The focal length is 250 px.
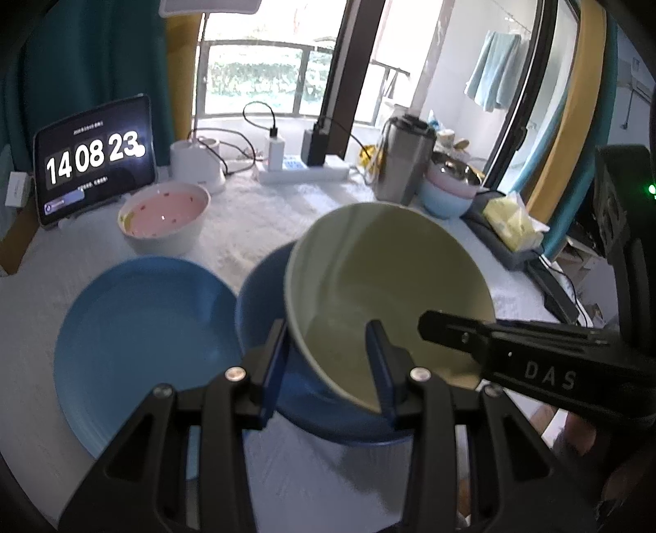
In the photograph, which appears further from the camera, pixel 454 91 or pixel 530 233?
pixel 454 91

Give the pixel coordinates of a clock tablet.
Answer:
(94, 159)

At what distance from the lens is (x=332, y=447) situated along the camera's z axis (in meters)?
0.162

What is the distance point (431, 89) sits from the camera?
175.5 centimetres

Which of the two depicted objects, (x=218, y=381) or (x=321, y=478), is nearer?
(x=218, y=381)

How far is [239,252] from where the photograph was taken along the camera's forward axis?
11.57 inches

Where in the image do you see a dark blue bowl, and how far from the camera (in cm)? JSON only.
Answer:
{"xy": [260, 291], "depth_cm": 16.8}

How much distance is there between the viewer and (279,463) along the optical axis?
0.145 m

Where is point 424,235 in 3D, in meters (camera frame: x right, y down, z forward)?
(0.064, -0.019, 0.154)

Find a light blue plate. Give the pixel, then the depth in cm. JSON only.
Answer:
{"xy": [143, 328], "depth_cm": 18.5}

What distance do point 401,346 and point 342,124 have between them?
22.43 inches

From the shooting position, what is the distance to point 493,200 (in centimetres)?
41.9

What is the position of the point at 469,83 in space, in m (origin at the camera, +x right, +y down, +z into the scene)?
(1.093, -1.385, 1.305)

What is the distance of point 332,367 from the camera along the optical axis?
0.140 metres

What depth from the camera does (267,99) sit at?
5.351ft

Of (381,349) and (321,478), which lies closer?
(381,349)

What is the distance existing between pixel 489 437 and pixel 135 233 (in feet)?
1.174

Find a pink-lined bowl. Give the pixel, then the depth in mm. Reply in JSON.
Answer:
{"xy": [164, 213], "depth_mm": 284}

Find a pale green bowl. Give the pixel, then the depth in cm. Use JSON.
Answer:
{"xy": [389, 267], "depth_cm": 16.8}

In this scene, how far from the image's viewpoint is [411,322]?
0.165 metres

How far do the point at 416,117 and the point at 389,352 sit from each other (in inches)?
16.67

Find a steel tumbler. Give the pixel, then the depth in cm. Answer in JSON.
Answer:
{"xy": [404, 159], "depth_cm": 38.0}

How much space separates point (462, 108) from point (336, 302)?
2.786 metres
